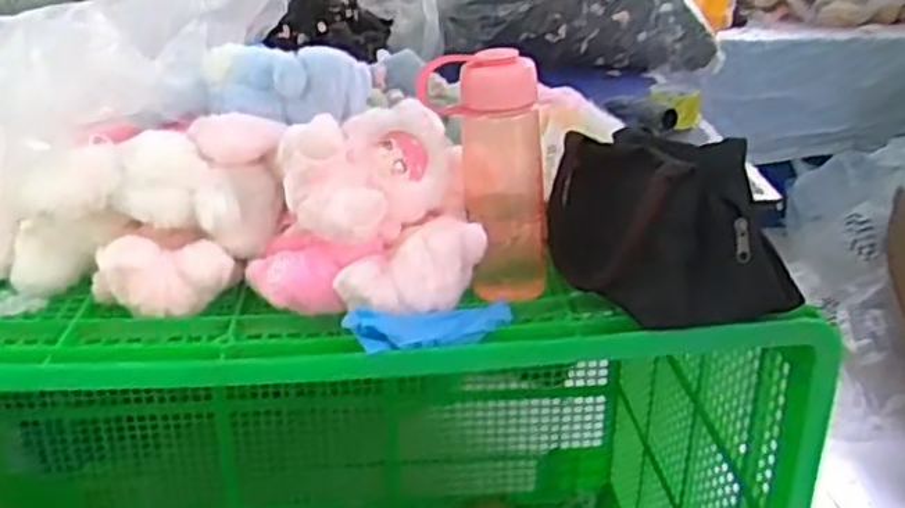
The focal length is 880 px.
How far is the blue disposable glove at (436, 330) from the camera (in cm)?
72.8
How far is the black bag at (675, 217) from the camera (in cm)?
77.3
